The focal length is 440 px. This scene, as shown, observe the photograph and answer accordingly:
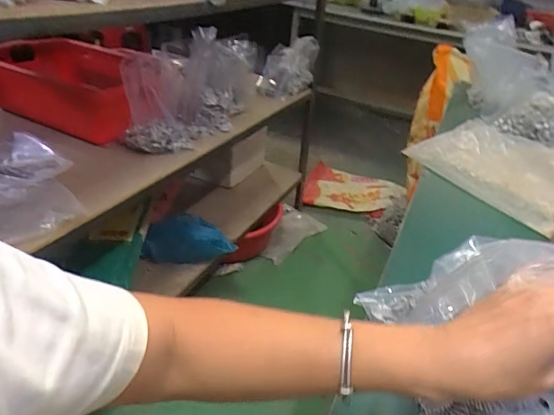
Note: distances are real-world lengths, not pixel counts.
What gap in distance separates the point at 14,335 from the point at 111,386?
0.074 meters

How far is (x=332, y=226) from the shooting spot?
6.133ft

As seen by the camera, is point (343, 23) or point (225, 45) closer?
point (225, 45)

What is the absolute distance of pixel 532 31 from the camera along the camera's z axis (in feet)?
6.565

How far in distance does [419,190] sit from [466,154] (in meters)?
0.150

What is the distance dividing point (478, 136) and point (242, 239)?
872 millimetres

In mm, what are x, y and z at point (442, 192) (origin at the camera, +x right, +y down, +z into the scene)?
(315, -28, 812)

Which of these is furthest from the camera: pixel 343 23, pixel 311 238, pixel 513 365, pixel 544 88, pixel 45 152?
pixel 311 238

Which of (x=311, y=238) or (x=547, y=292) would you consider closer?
(x=547, y=292)

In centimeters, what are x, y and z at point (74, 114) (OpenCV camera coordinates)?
(-45.2, -20.8, 100.7)

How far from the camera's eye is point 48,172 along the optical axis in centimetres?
94.1

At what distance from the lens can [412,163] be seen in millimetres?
1636

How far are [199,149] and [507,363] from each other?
96.9cm

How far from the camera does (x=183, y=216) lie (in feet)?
4.381

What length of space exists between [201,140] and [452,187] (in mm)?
640

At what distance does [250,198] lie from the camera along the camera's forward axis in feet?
5.319

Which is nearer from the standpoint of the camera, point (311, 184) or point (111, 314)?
point (111, 314)

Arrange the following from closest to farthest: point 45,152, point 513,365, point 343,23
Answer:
point 513,365 < point 45,152 < point 343,23

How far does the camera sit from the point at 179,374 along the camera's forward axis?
1.057 ft

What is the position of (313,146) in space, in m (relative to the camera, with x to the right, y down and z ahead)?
(0.178, -0.300, 2.115)

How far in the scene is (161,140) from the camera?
3.552ft

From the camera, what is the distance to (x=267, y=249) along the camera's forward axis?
1637 millimetres

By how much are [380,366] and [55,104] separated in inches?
38.69
